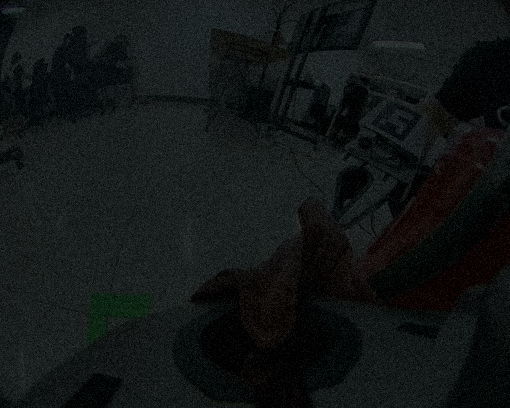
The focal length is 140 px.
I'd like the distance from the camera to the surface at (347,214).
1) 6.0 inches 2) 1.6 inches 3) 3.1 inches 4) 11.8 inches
1
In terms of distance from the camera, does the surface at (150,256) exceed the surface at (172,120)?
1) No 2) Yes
1
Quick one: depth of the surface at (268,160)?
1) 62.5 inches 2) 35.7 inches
2
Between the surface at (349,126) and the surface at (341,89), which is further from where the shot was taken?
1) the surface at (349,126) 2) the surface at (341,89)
2
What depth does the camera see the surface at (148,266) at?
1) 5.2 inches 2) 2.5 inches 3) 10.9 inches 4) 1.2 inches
3
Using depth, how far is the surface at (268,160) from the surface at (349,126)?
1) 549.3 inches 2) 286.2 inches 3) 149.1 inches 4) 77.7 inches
4
